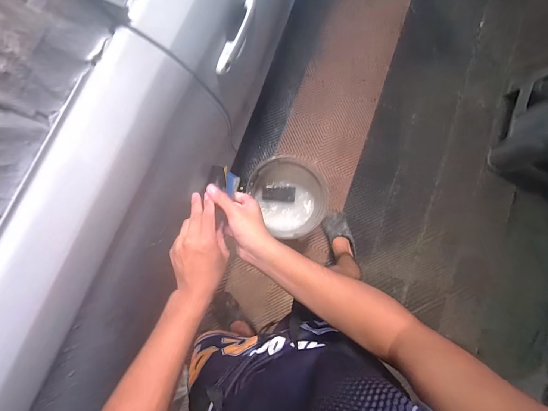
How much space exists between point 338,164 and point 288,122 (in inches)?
12.71

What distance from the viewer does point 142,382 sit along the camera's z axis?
1.147 feet

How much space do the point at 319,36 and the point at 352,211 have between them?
34.80 inches

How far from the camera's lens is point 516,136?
1162 mm

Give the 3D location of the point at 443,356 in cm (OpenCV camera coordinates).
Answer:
(18.7, 16.5, 31.0)

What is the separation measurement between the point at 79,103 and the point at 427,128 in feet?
4.555

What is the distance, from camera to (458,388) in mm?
268

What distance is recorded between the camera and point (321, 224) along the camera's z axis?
1361 mm

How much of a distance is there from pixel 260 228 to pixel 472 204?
1186 mm

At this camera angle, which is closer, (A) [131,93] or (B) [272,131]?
(A) [131,93]

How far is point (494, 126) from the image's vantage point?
49.76 inches

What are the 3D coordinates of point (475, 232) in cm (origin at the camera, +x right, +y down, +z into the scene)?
(89.6, 11.9, 122.2)

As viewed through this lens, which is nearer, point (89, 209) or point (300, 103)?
point (89, 209)

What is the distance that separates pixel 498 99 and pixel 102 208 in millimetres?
1615

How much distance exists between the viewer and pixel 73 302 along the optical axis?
0.437m

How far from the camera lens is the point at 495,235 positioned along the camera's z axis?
1197mm

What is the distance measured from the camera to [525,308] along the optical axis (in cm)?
116.2

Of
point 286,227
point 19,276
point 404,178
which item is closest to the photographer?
point 19,276

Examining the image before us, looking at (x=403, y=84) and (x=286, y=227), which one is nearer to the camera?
(x=286, y=227)

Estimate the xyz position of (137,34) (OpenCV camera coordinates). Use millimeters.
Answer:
(-192, -243, 408)

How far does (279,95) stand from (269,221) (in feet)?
2.057

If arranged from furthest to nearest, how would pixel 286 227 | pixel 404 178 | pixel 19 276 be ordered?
pixel 404 178 → pixel 286 227 → pixel 19 276

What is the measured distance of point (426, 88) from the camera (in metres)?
1.346
